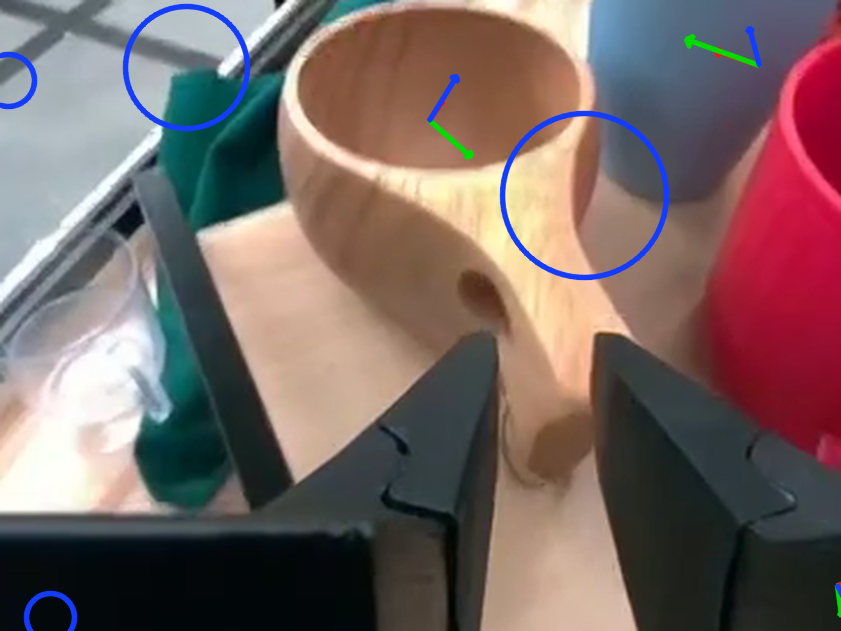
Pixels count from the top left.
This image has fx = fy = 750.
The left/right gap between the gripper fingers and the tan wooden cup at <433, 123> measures 1.2 inches to the left.
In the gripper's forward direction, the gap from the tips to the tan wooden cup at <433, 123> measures 6.2 inches.
